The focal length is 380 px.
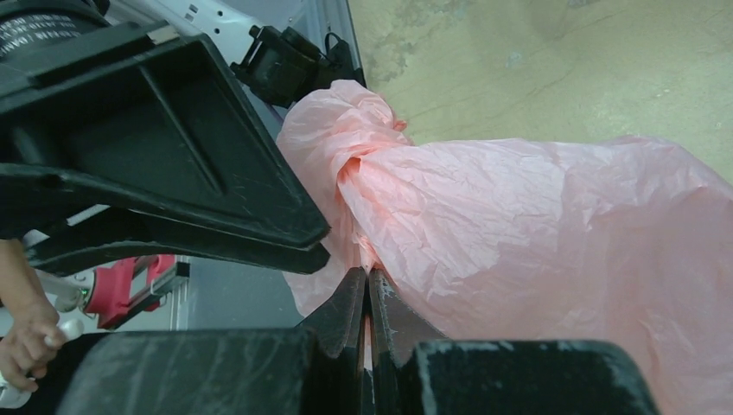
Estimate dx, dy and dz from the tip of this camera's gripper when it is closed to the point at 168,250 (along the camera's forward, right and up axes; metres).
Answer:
(0.014, -0.087, 0.010)

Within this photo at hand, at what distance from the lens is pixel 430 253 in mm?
133

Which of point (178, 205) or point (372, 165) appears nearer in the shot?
point (178, 205)

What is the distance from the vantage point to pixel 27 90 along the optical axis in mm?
110

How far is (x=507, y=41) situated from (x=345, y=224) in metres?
0.328

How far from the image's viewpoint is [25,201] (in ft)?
0.379

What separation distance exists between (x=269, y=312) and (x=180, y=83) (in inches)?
17.76

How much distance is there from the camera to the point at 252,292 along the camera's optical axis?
0.575m

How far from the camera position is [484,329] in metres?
0.132

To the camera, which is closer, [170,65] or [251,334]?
[251,334]

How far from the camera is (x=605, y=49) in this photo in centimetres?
31.0

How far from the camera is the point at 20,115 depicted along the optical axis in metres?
0.108

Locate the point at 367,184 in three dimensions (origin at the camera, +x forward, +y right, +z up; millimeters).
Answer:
(142, -2, 11)

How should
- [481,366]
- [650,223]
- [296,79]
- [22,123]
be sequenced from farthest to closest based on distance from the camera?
[296,79] > [650,223] > [22,123] > [481,366]

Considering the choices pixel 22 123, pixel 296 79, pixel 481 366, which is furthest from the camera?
pixel 296 79

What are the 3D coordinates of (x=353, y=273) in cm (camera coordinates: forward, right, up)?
(13.2, -0.7, -2.1)

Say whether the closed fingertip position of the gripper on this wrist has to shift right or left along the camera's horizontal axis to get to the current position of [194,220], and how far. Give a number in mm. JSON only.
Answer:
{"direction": "left", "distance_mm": 55}

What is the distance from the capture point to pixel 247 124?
13.1 cm

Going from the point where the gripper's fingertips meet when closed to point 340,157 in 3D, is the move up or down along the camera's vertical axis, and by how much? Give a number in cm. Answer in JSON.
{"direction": "up", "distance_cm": 4.7}

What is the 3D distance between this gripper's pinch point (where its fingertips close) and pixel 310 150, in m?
0.057

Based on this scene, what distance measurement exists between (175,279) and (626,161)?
798 mm

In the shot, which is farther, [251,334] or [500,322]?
[500,322]

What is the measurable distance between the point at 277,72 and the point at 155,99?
0.331 meters

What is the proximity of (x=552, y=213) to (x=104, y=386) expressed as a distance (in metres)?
0.136

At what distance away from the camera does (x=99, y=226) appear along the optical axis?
0.157 m

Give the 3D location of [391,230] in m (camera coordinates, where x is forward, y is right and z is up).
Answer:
(0.136, 0.007, -0.006)

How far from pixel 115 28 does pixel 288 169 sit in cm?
7.8
